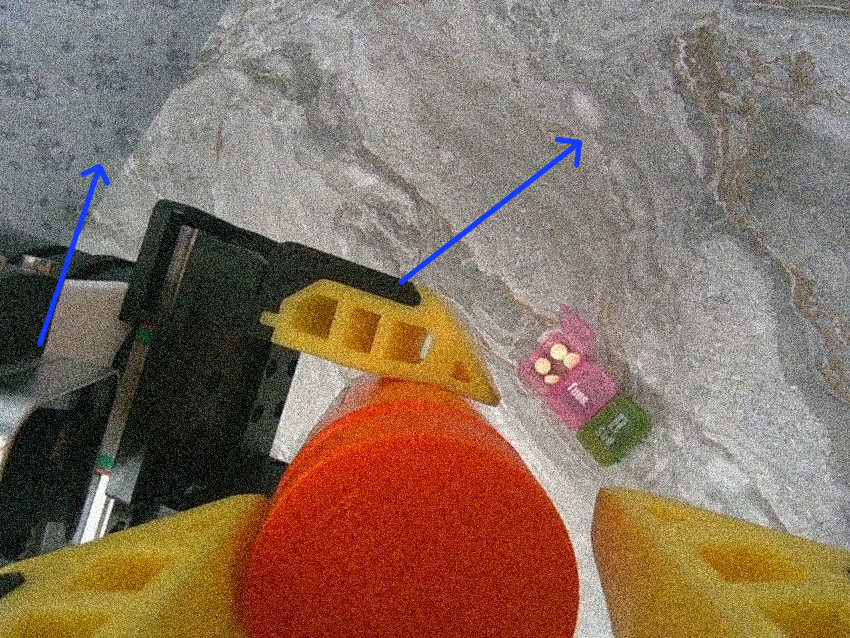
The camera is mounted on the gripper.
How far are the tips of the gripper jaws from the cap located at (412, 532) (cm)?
2.1 centimeters
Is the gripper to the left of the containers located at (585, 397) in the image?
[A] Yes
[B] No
[A] Yes
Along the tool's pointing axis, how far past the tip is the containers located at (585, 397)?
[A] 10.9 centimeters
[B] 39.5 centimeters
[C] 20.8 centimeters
[C] 20.8 centimeters
